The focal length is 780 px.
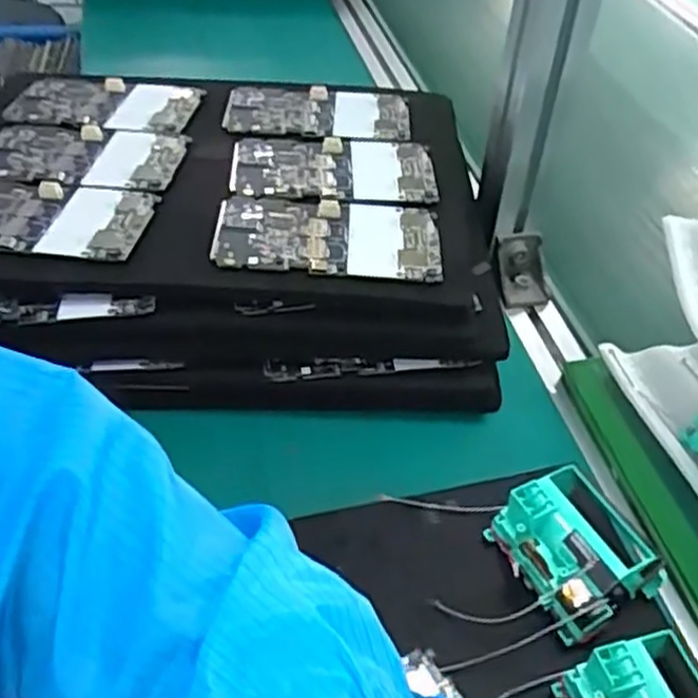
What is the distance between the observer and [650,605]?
0.38 m

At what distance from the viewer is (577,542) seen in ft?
1.22

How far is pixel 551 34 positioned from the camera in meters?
0.47

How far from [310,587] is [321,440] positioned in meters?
0.21

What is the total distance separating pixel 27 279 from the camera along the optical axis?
43.4cm

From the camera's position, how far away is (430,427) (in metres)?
0.49

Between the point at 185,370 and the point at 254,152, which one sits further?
the point at 254,152

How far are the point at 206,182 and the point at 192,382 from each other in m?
0.13

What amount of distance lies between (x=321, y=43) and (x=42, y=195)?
1.711 ft

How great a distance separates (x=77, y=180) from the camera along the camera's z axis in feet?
1.59

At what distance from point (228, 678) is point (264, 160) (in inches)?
13.27

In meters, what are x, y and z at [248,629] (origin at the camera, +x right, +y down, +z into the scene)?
(-0.034, 0.095, 0.267)

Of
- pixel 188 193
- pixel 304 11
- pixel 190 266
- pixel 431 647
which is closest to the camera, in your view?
pixel 431 647

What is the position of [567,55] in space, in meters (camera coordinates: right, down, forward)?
(0.139, -0.186, 0.488)

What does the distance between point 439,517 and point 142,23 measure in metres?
0.74

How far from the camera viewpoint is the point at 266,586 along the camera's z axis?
10.94 inches

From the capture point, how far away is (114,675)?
277mm

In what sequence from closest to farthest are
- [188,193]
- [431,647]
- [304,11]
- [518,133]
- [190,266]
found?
[431,647] < [190,266] < [188,193] < [518,133] < [304,11]

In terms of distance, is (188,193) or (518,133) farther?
(518,133)

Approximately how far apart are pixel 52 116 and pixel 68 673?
39.5 cm

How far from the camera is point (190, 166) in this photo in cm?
50.4

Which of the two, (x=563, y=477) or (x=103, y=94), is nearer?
(x=563, y=477)

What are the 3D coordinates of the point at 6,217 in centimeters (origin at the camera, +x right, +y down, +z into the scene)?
(-20.1, -7.7, 45.9)
